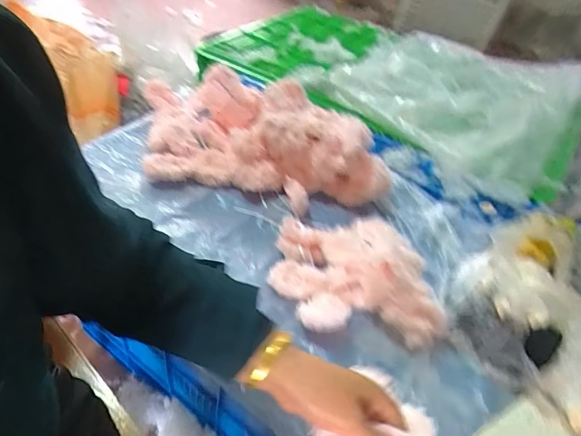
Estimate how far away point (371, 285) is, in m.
0.527
